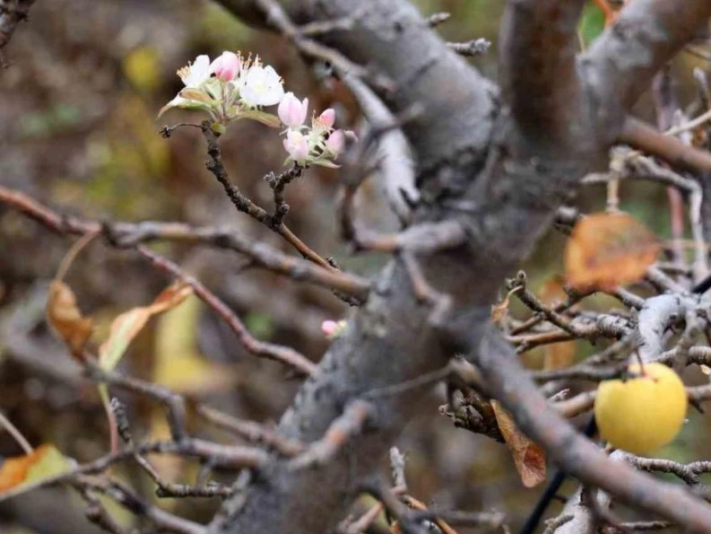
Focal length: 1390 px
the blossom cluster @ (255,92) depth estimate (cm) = 79
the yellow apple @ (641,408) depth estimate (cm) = 63
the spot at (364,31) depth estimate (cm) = 59
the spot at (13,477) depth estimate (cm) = 60
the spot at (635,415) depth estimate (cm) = 63
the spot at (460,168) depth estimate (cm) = 59
